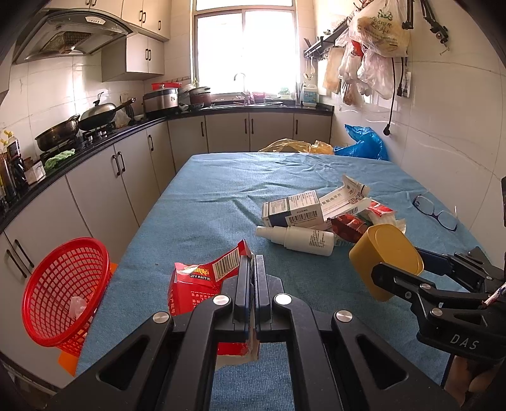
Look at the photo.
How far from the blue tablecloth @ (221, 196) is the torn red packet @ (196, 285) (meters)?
0.248 meters

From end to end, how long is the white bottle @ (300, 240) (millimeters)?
101 millimeters

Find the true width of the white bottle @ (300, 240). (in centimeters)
2.9 centimeters

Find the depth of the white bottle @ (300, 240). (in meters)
0.225 meters

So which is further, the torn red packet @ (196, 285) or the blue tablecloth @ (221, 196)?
the blue tablecloth

